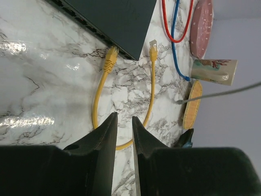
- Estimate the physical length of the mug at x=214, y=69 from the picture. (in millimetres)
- Around 138mm
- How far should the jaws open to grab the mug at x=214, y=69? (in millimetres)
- Around 80mm
